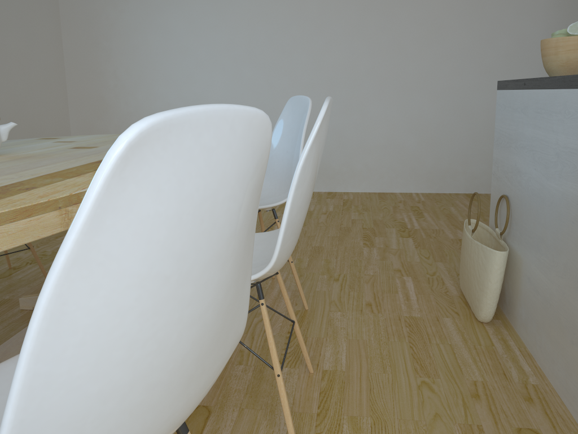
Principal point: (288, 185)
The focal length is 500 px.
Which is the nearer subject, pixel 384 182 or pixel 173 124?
pixel 173 124

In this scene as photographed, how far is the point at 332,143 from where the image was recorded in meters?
4.58

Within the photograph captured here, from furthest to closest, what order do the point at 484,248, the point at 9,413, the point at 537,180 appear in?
1. the point at 484,248
2. the point at 537,180
3. the point at 9,413

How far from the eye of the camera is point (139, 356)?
512 mm

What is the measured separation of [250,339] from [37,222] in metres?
1.16

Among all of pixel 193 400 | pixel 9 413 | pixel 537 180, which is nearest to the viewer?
pixel 9 413

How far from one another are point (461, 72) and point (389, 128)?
2.51ft

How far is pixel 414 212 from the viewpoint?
12.6 feet

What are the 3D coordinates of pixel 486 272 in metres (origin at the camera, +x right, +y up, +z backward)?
(0.75, -0.33, -1.90)

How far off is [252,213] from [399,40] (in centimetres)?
403

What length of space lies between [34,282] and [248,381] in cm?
146

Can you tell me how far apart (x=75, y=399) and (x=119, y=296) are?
0.11 meters

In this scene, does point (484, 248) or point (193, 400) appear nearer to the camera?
point (193, 400)

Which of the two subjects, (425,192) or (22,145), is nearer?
(22,145)

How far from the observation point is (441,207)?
398 cm

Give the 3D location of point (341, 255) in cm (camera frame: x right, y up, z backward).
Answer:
(30, -40, -284)

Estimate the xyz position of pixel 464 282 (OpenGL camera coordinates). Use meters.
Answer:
(0.76, -0.42, -2.15)

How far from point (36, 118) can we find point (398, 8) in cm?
329

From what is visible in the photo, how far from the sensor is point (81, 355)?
0.46 meters

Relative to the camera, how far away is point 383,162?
14.9ft

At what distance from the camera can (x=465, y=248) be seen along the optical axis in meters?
2.12

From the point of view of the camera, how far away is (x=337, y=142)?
4571mm

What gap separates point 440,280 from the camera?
2.44m
